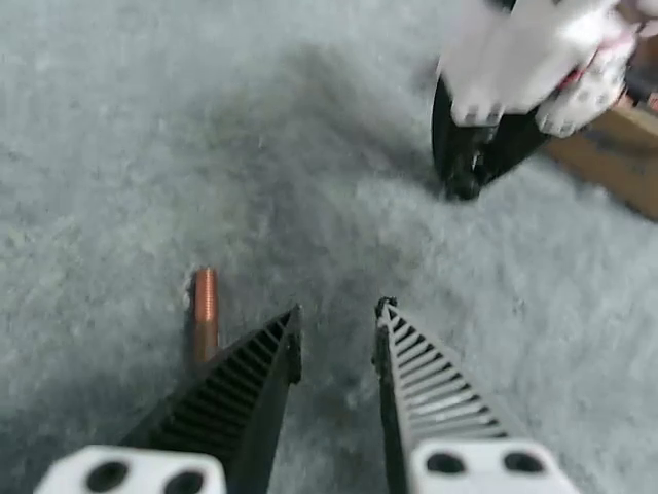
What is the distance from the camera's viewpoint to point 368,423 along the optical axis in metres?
0.188

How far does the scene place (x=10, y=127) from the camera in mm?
246

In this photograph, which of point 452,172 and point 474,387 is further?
point 452,172

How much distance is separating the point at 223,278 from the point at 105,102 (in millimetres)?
137

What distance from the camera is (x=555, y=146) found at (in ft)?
0.968

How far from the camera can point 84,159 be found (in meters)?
0.241

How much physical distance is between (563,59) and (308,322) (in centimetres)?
14.8

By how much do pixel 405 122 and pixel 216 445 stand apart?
0.255 m

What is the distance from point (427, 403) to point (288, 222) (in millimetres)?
159

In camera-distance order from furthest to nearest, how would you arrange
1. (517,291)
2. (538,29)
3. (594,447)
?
(517,291)
(594,447)
(538,29)

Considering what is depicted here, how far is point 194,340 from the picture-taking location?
0.637ft

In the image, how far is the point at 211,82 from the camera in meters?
0.292

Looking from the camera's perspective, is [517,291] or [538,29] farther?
[517,291]

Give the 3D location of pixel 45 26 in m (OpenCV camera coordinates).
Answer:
(-0.182, -0.142, 0.298)

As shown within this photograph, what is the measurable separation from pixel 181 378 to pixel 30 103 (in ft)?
0.604

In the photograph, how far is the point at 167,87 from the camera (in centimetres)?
28.3

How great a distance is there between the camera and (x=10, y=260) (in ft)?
0.664

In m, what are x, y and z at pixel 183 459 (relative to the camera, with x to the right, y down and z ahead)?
(-0.023, 0.033, 0.073)

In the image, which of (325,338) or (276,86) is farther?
(276,86)

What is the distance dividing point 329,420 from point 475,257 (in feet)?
0.379

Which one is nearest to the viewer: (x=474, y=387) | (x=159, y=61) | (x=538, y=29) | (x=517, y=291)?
(x=474, y=387)

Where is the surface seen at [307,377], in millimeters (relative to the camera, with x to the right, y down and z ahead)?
(-9, 54, 194)

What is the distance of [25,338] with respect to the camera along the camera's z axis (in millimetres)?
185
